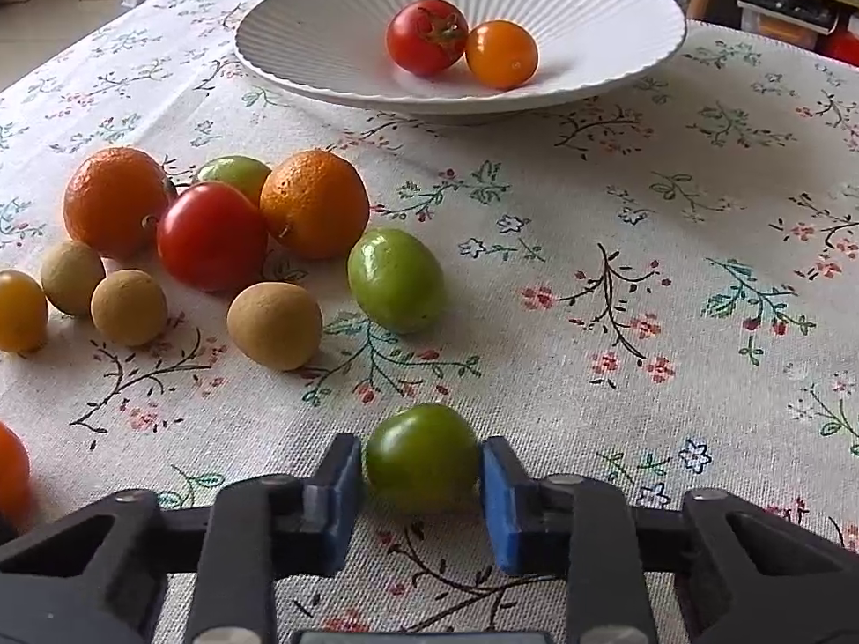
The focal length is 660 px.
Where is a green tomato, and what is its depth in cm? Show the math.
Location: (392, 271)
Endpoints: (357, 241), (435, 319)
Size in pixels = sqrt((435 - 357)^2 + (319 - 241)^2) = 110 px
True size: about 3.2 cm
Distance from the camera = focal length * true size / size in pixels = 660 * 3.2 / 110 = 19.2 cm
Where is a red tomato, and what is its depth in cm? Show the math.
Location: (211, 236)
Endpoints: (212, 181), (212, 292)
Size in pixels = 292 - 181 = 111 px
True size: about 3.6 cm
Distance from the camera = focal length * true size / size in pixels = 660 * 3.6 / 111 = 21.4 cm
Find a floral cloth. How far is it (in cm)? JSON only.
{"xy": [779, 276], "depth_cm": 20.3}
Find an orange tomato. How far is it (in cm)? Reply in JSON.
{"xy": [500, 53], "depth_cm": 27.2}
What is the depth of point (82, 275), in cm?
20.1
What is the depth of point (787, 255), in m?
0.210
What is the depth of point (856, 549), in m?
0.132
